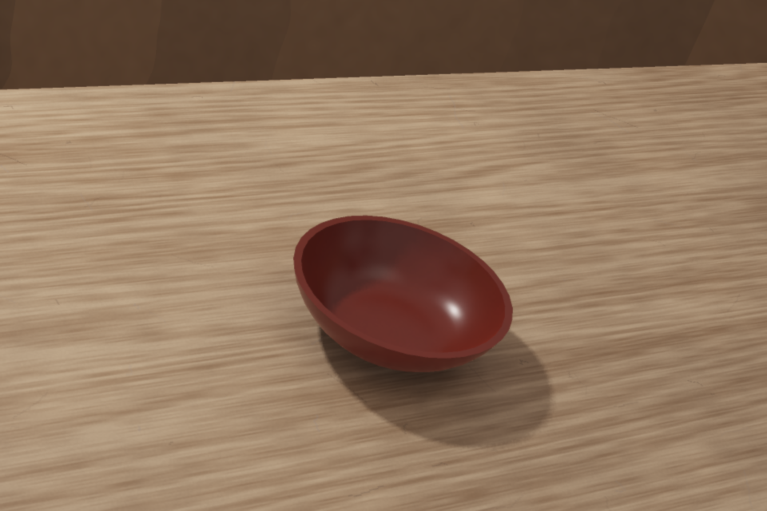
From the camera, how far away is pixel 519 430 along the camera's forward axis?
0.600 m

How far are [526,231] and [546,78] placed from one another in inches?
5.90

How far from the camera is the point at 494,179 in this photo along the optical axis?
0.741m

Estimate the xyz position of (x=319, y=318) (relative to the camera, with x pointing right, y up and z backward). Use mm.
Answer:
(-23, -23, -588)

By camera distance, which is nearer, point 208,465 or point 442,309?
point 208,465

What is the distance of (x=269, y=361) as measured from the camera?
1.940 ft

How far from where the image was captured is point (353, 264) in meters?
0.639

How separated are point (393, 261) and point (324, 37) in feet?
1.174

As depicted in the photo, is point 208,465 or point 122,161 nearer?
point 208,465

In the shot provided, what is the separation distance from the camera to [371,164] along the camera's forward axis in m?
0.721

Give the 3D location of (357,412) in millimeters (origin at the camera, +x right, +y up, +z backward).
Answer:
(-9, -55, -582)

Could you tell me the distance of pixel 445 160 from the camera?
2.434 ft

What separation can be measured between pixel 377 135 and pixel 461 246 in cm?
11.6

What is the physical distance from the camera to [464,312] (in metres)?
0.633

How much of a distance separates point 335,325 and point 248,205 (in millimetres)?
104

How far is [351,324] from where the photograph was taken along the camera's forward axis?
616 millimetres

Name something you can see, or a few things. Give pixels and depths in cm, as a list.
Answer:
- bowl (400, 293): 64.1 cm

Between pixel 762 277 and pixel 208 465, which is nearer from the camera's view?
pixel 208 465
